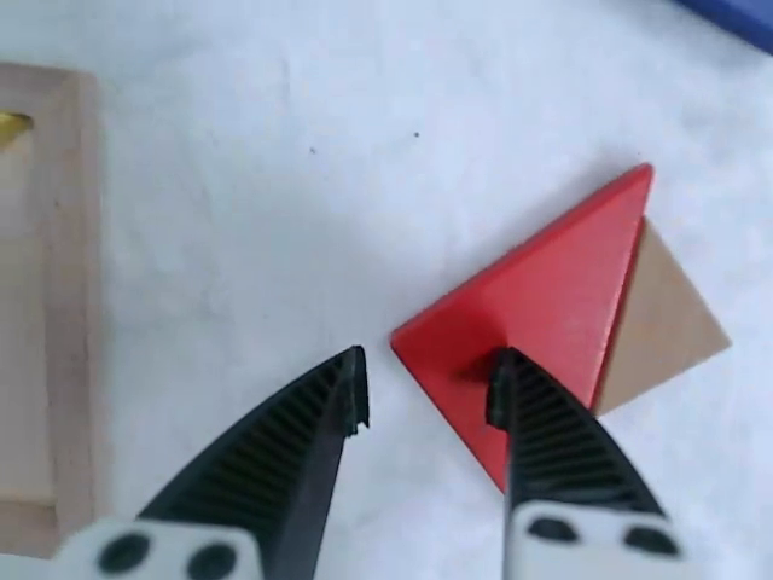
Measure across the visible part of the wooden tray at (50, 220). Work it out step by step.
True size ≈ 13.6 cm
Edge pixels: (49, 69), (49, 555)
Apparent size = 555 − 69 = 486 px
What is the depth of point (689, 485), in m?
0.151
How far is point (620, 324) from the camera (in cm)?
13.7
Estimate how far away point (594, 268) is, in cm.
13.3
